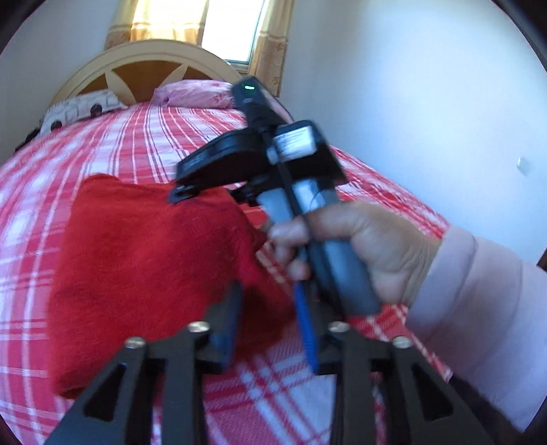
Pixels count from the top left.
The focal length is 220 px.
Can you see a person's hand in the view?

Yes, a person's hand is visible on the right, holding a dark device.

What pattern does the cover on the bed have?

The bed cover has a plaid pattern of crossing stripes.

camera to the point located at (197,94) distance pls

1097 millimeters

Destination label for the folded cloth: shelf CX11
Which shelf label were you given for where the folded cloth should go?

The folded cloth should go to shelf CX11.

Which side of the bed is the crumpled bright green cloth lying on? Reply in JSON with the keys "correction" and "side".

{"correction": "The crumpled cloth is red, not bright green.", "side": "left side of the view"}

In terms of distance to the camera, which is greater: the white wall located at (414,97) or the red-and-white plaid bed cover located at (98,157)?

the white wall

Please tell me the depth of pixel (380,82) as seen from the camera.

1204 millimeters

